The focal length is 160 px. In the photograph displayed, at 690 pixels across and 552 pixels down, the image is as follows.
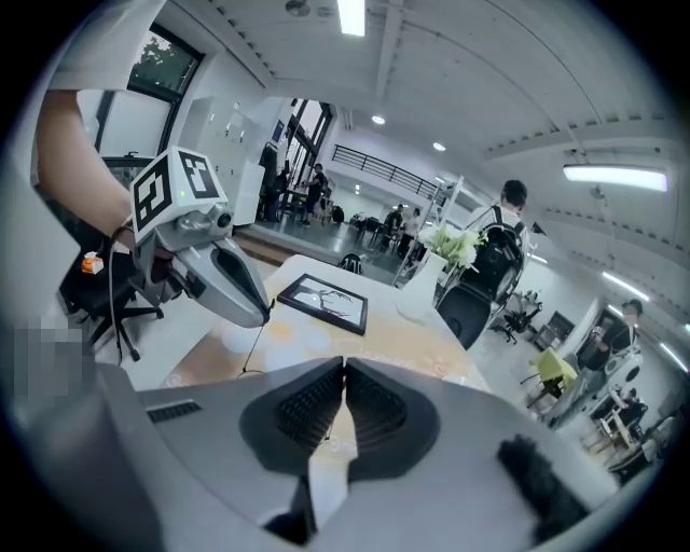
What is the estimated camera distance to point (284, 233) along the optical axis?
267.8 cm

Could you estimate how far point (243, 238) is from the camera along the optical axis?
2245 mm

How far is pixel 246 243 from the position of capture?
2208 millimetres

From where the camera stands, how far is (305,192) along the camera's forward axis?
354.8 centimetres

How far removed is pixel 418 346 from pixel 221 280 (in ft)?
1.33

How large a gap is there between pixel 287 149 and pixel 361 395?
12.021 feet

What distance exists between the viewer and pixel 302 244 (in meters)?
2.60

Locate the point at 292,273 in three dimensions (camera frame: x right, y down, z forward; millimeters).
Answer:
(-168, -11, 470)

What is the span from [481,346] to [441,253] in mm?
2925

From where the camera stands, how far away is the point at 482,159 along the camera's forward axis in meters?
2.36

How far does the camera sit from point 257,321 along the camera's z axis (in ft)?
0.48

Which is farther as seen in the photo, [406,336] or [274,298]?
[406,336]

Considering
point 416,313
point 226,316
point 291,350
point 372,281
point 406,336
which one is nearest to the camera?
point 226,316

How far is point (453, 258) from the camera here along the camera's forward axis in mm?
384

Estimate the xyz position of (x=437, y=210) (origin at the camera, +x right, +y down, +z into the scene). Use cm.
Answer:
(129.4, -97.2, 211.2)

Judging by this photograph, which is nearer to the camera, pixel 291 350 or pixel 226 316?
pixel 226 316

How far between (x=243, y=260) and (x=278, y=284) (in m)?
0.24
